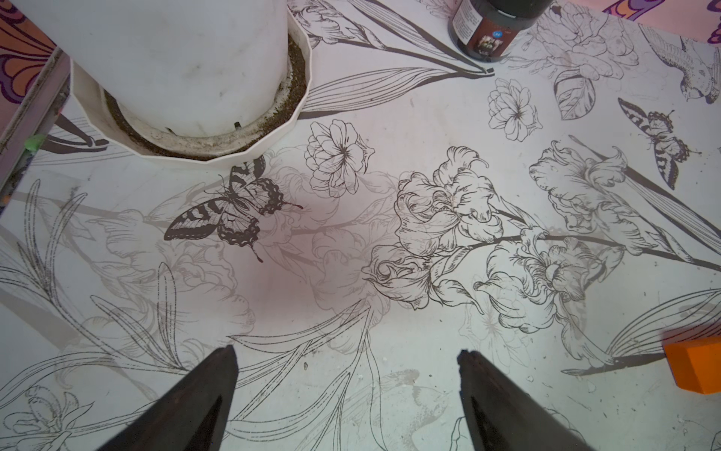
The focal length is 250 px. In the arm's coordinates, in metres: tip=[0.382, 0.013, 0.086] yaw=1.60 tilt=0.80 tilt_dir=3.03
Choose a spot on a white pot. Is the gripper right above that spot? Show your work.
White pot: pixel (189, 60)
Spot straight below the gripper: (333, 341)
Gap right in the image ≈ -0.081 m
Gap up in the image ≈ 0.131 m
Image right, in the arm's axes = (cos(yaw), sin(yaw)) = (cos(1.60), sin(1.60)) = (-0.029, 1.000)
Image up, in the arm's axes = (-sin(yaw), cos(yaw)) = (-1.000, -0.029)
Move = gap right × image right + gap up × image up = -0.081 × (-0.029, 1.000) + 0.131 × (-1.000, -0.029) = (-0.129, -0.085) m
Target = tip + move = (0.382, 0.013) + (-0.129, -0.085) = (0.253, -0.072) m
Distance to move = √((-0.129)² + (-0.085)²) = 0.154 m
Lined up (within 0.02 m)? 0.154 ≥ 0.02, so no
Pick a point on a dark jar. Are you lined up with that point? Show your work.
Dark jar: pixel (486, 22)
Spot straight below the gripper: (333, 341)
Gap right in the image ≈ 0.128 m
Gap up in the image ≈ 0.240 m
Image right, in the arm's axes = (cos(yaw), sin(yaw)) = (cos(1.60), sin(1.60)) = (-0.029, 1.000)
Image up, in the arm's axes = (-sin(yaw), cos(yaw)) = (-1.000, -0.029)
Move = gap right × image right + gap up × image up = 0.128 × (-0.029, 1.000) + 0.240 × (-1.000, -0.029) = (-0.244, 0.121) m
Target = tip + move = (0.382, 0.013) + (-0.244, 0.121) = (0.138, 0.134) m
Distance to move = √((-0.244)² + 0.121²) = 0.272 m
Lined up (within 0.02 m)? 0.272 ≥ 0.02, so no
